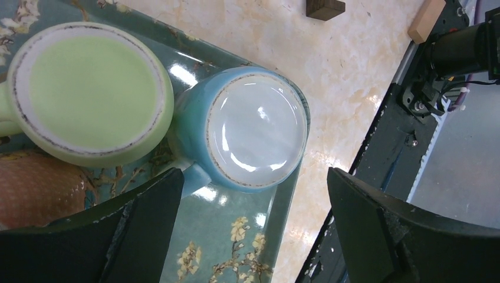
If the picture were rotated 270 degrees clockwise, would the green mug located at (87, 92) appear above or below the blue mug located at (236, 135)?
=> below
If the robot turns its camera a little to the right, does the handle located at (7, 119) move toward the middle of the view?
=> no
Does the handle lie within pixel columns 0 to width / 2?
=> yes
Judging sizes from this photo as if everything were the same distance away, would you underestimate or overestimate the size of the blue mug located at (236, 135) relative to the handle?
=> underestimate
If the picture were reflected across its vertical centre line, is the blue mug located at (236, 135) then to the right or left of the green mug located at (87, 92)?
=> left
If the photo is rotated 90 degrees clockwise, which ends up farther right: the green mug located at (87, 92) or the blue mug located at (236, 135)?
=> the green mug
